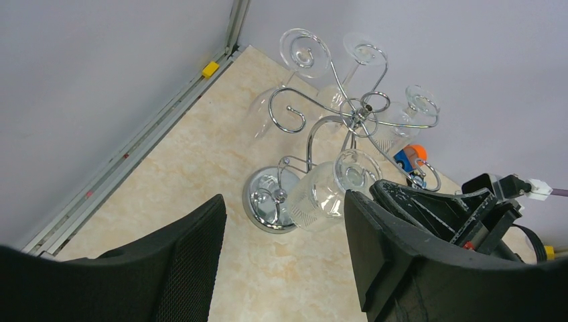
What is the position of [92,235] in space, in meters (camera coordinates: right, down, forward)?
(-0.326, 0.123, 0.475)

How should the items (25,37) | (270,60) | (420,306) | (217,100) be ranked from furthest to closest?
1. (270,60)
2. (217,100)
3. (25,37)
4. (420,306)

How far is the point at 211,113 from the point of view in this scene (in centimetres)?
66.4

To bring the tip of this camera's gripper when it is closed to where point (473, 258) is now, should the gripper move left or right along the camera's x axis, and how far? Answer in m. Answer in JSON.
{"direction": "right", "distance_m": 0.041}

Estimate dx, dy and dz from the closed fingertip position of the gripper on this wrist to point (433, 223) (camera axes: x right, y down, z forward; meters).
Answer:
(0.134, 0.039, 0.117)

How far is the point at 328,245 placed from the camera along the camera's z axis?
0.63 meters

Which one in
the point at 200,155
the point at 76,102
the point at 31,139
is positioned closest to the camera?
the point at 31,139

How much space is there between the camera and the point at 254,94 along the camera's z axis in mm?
738

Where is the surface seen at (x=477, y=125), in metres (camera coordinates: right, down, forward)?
(0.478, -0.091, 0.724)

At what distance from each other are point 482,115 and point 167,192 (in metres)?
0.74

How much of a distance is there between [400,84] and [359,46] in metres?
0.37

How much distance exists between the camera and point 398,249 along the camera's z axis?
0.255 ft

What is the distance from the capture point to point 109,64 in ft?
1.33

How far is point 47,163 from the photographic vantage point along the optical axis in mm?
407

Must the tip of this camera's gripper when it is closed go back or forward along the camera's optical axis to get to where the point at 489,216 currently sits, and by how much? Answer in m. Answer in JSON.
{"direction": "forward", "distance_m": 0.123}

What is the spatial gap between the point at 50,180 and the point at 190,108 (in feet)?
1.00

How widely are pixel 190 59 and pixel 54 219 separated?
415 millimetres

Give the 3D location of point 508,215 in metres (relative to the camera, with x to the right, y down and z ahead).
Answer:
(0.203, 0.050, 0.264)

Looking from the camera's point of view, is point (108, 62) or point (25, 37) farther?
point (108, 62)

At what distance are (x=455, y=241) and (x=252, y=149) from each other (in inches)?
19.05

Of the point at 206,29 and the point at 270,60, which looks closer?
the point at 206,29

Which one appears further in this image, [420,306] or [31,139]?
[31,139]

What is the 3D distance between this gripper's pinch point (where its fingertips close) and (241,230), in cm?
44.9

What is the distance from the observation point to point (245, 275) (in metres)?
0.54

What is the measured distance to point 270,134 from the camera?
702mm

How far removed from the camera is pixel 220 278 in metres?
0.52

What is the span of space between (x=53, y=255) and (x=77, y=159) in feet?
0.51
